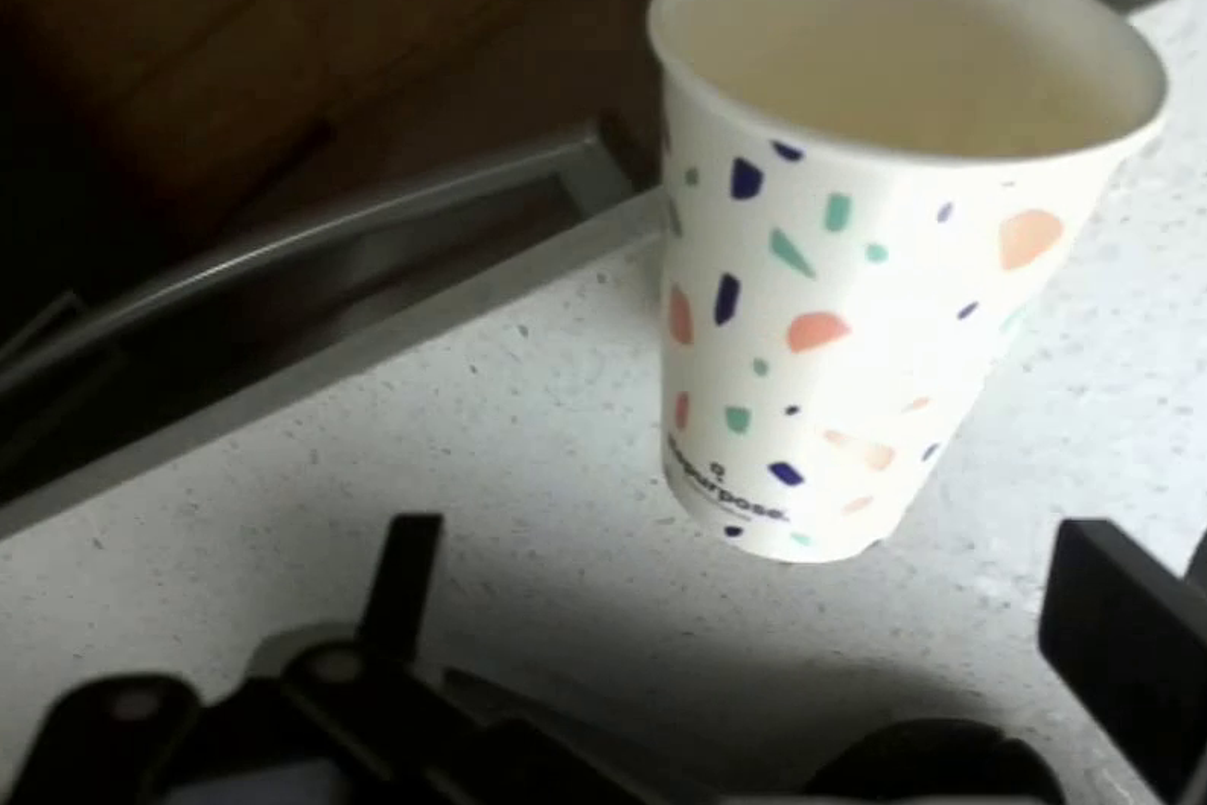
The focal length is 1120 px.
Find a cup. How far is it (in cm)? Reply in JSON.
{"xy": [920, 98], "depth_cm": 17.6}
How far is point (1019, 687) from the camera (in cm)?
33.3
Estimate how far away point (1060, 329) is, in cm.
26.3
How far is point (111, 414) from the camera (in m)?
0.948
